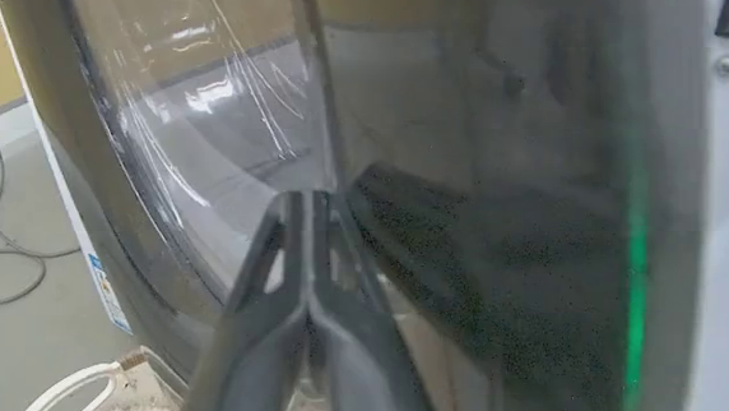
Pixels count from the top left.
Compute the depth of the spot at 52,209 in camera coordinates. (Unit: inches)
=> 37.9 in.
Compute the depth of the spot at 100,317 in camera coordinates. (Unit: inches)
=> 30.6 in.
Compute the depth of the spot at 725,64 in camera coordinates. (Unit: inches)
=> 9.9 in.
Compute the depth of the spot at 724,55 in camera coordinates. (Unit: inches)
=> 9.8 in.
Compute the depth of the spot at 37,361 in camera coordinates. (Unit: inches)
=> 28.4 in.
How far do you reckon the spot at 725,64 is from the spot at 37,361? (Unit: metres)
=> 0.750 m.
